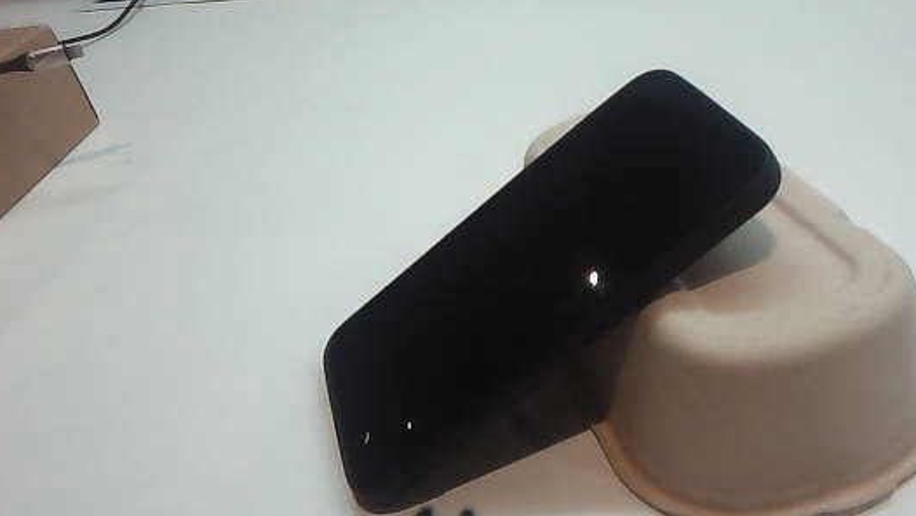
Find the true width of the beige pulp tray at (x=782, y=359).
Something like 4.0 inches.
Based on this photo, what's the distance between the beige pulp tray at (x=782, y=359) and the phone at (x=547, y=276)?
Roughly 2.9 inches.
